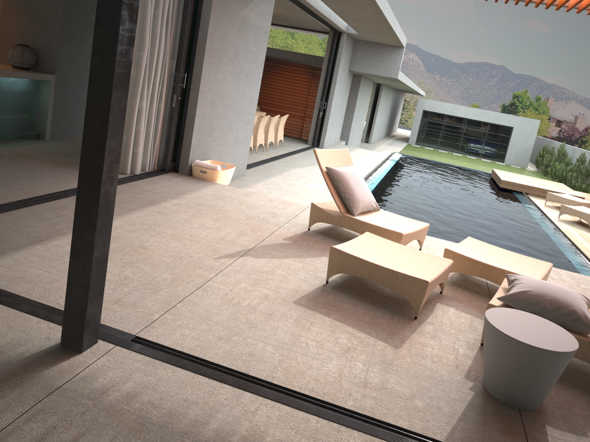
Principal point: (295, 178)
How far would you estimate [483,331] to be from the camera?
3.32 metres

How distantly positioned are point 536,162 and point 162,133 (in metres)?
26.2

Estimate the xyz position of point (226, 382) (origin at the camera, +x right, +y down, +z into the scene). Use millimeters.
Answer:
(-324, 962, 2396)

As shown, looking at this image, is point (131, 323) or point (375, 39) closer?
point (131, 323)

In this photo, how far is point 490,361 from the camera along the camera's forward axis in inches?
108

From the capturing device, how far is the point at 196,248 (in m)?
4.11

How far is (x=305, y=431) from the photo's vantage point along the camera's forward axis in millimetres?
2168

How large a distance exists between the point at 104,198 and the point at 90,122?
0.34 metres

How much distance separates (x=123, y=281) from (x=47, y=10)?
16.9ft

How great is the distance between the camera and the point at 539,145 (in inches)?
1279

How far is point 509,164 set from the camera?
29.2 meters

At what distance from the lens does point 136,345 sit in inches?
101

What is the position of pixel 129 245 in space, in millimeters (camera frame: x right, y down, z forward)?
(-1266, 516, 3905)

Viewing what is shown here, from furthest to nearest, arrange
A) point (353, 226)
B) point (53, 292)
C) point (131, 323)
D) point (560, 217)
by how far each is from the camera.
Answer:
point (560, 217), point (353, 226), point (53, 292), point (131, 323)

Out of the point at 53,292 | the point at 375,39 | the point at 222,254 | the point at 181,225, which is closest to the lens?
the point at 53,292

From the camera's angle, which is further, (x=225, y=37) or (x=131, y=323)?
(x=225, y=37)

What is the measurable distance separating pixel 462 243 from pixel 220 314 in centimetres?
260

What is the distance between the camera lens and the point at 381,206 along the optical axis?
8.45 metres

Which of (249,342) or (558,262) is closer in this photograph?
(249,342)

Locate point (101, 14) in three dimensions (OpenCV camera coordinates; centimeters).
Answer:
(-82, -69, 214)

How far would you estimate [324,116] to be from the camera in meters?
14.5

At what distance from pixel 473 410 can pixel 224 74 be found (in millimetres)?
5477

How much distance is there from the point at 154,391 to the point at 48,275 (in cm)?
135
